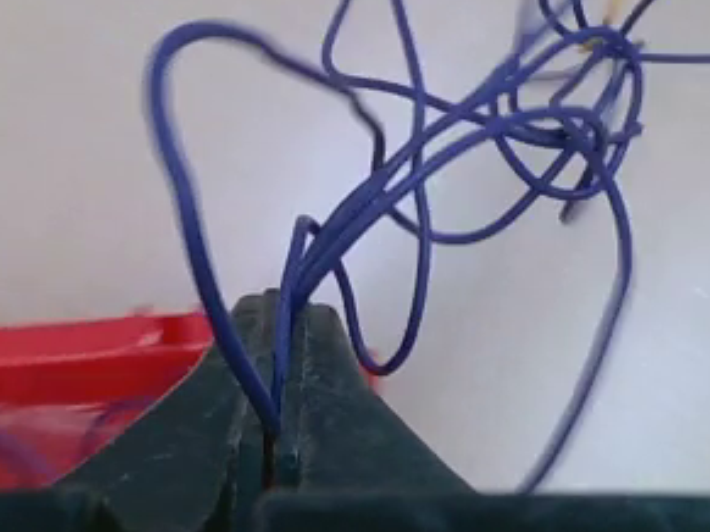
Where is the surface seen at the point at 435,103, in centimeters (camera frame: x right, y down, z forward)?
(2.8, -5.6, 32.9)

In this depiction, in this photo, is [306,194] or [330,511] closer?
[330,511]

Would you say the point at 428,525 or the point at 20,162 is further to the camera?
the point at 20,162

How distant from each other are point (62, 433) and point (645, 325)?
0.188 meters

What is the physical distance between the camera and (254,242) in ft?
1.011

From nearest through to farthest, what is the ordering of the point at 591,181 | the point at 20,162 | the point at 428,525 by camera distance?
the point at 428,525 < the point at 20,162 < the point at 591,181

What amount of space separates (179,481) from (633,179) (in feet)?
0.924

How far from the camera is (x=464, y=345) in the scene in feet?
1.017

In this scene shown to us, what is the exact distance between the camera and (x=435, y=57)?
33.5cm

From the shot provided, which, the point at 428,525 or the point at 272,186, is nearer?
the point at 428,525

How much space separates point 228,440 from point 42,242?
225mm

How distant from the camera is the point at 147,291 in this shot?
0.299m

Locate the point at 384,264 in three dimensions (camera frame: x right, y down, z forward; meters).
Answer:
(0.009, -0.001, 0.313)

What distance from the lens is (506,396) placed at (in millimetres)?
308

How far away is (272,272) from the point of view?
30.6 cm

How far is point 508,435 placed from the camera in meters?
0.305

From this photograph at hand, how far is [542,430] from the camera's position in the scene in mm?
307

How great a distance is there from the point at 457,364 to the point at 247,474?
22.9 centimetres

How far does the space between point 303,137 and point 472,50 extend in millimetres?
70

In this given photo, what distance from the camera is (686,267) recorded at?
32.9cm

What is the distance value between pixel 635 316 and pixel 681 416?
3.5 centimetres

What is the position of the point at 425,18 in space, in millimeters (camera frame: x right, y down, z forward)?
(25, -89, 339)

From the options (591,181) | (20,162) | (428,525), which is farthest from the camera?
(591,181)
